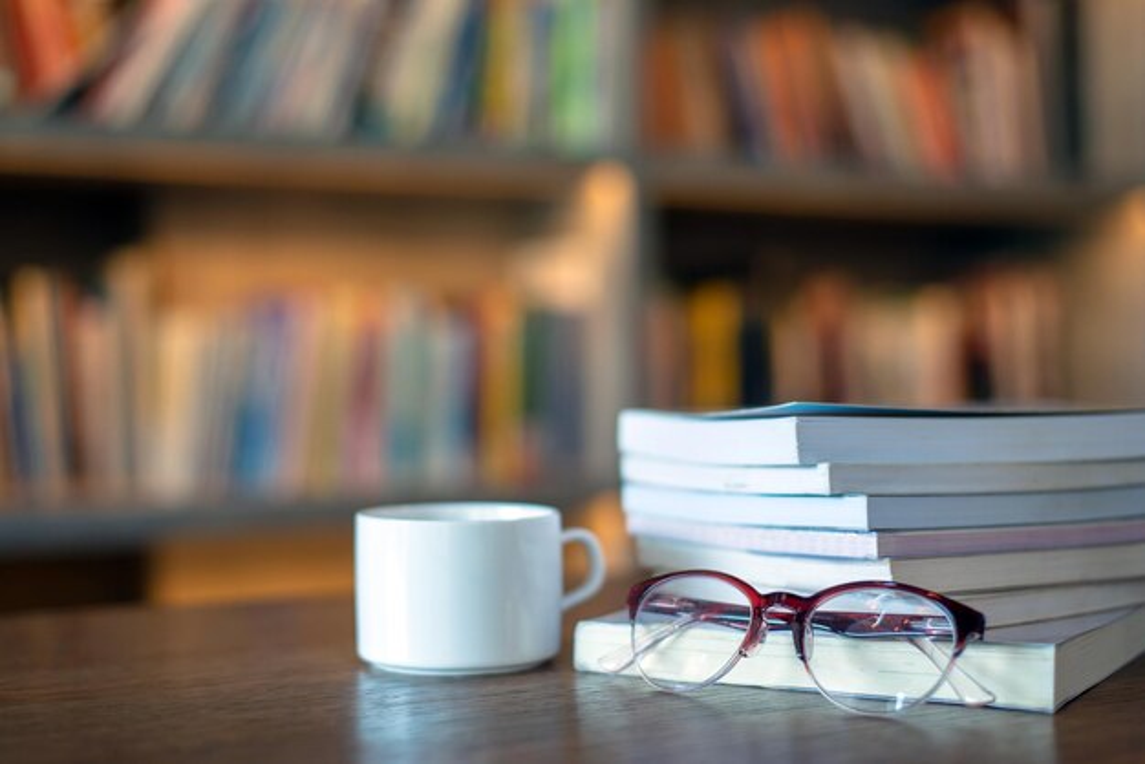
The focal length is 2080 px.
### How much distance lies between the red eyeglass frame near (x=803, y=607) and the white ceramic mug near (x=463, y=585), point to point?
14.1 centimeters.

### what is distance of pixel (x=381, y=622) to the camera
85.5 centimeters.

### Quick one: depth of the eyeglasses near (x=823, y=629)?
79.5 centimeters.

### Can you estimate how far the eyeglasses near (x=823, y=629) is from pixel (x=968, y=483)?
8.7 centimeters.

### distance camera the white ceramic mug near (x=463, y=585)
84.0 centimeters.

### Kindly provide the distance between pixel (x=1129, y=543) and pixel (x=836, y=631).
15.9 centimeters.

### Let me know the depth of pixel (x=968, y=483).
82.5 centimeters.

